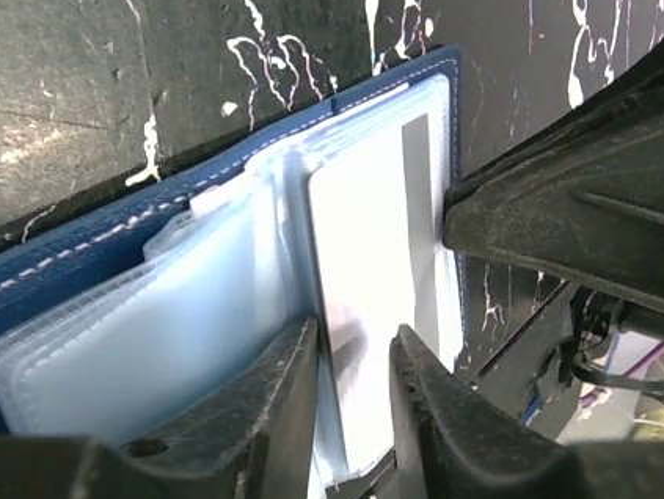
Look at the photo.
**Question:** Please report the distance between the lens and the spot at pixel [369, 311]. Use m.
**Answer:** 0.156 meters

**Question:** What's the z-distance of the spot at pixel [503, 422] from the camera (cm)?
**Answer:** 8.6 centimeters

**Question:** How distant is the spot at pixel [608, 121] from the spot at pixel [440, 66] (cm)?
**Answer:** 4.8 centimeters

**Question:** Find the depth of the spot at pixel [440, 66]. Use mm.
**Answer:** 168 millimeters

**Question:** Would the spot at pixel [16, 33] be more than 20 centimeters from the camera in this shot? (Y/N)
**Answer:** N

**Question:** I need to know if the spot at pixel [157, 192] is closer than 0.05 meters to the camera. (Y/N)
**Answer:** N

